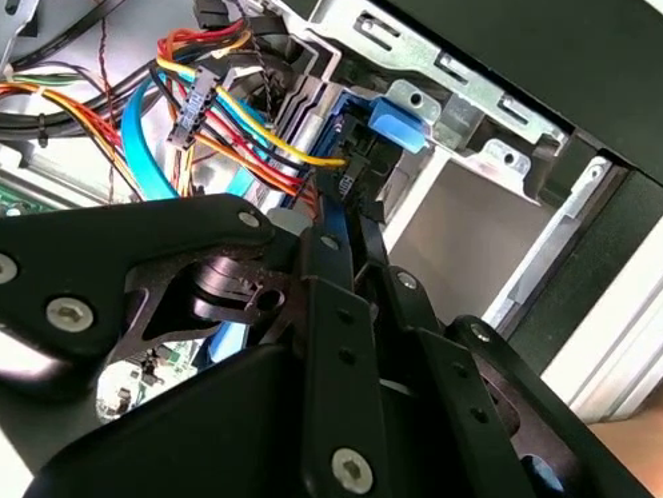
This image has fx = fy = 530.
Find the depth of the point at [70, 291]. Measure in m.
0.069 metres
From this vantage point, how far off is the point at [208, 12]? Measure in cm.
22.5 centimetres
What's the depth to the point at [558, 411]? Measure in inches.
4.3 inches
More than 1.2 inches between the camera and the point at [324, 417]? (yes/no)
Yes
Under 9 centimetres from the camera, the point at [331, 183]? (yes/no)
No
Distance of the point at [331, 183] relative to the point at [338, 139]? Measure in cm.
1.7 centimetres
